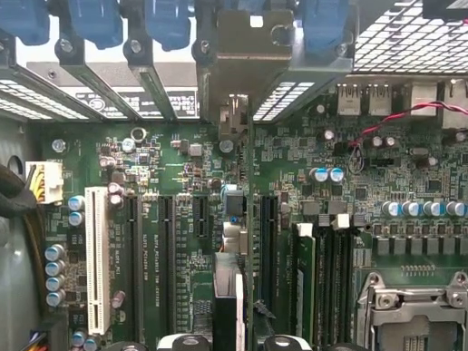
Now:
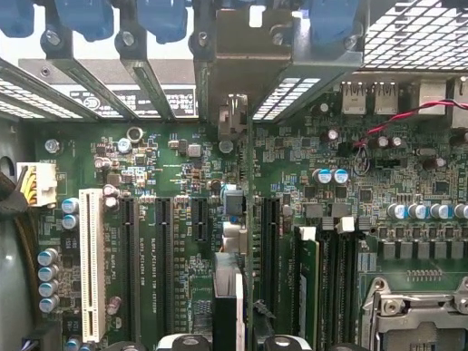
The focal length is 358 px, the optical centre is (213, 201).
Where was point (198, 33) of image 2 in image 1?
[200, 41]
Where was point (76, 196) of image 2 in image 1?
[82, 194]
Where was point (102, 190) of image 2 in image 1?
[107, 188]
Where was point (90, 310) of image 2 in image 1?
[95, 304]
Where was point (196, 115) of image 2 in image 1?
[197, 116]
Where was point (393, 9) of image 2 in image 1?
[382, 18]
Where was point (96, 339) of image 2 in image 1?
[101, 332]
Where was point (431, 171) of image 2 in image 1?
[424, 170]
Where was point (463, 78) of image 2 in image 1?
[453, 81]
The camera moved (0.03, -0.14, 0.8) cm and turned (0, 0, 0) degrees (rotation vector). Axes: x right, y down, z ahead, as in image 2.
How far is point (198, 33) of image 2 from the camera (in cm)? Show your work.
Same point in image 1: (200, 41)
Lens distortion: small
With the camera's turn undone = (200, 41) rotated by (0, 0, 0) degrees = (200, 41)
Shift in y = 41 - 33 = 8 px, too small to triangulate
Depth by eye ≈ 9.5 cm
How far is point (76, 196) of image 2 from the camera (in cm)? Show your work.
Same point in image 1: (82, 194)
Lens distortion: small
With the camera's turn undone = (82, 194) rotated by (0, 0, 0) degrees = (82, 194)
Shift in x = 82 - 76 = 6 px, too small to triangulate
Depth by eye ≈ 20.7 cm
